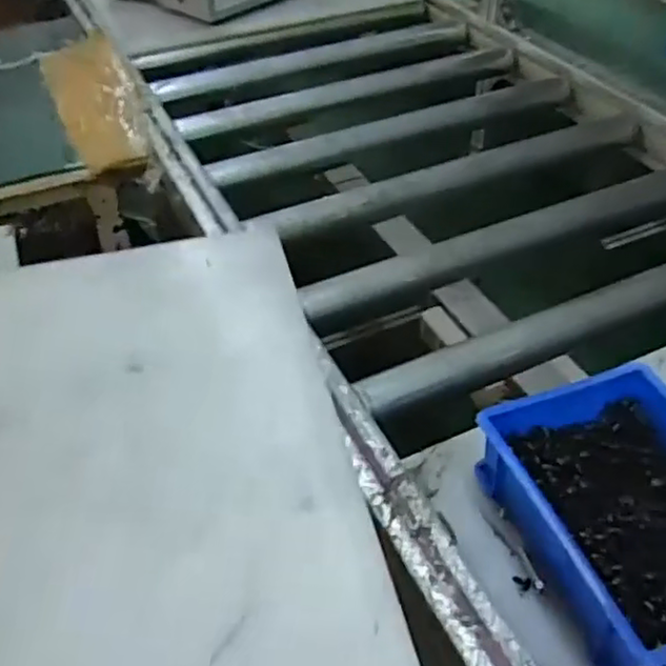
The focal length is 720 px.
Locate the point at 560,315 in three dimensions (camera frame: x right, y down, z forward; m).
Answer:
(0.226, -0.018, 0.709)

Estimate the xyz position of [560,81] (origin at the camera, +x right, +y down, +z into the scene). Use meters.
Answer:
(0.337, -0.372, 1.049)

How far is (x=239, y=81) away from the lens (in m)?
1.222

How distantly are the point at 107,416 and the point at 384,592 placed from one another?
230mm

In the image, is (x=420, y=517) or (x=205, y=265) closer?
(x=420, y=517)

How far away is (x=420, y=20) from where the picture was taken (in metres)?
1.335

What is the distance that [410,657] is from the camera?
36.2 cm

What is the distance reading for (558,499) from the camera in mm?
493

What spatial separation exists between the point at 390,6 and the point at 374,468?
108.1 cm

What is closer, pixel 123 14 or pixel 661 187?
pixel 661 187

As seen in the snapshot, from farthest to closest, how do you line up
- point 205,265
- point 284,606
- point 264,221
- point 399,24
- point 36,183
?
point 399,24 > point 36,183 > point 264,221 > point 205,265 > point 284,606

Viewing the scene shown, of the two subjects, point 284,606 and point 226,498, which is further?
point 226,498

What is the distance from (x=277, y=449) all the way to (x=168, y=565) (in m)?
0.096

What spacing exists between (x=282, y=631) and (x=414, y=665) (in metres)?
0.070

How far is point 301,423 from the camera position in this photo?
482mm

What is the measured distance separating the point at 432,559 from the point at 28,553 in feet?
0.854

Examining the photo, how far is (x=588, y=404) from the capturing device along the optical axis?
549 mm

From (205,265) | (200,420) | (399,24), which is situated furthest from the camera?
(399,24)

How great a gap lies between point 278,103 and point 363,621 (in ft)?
2.925

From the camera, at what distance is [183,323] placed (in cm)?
56.8

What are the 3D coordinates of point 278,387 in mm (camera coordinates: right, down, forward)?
(-38, 38, 509)

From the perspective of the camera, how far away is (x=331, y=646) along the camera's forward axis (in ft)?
1.217

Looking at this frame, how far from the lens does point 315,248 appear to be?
3.606 feet
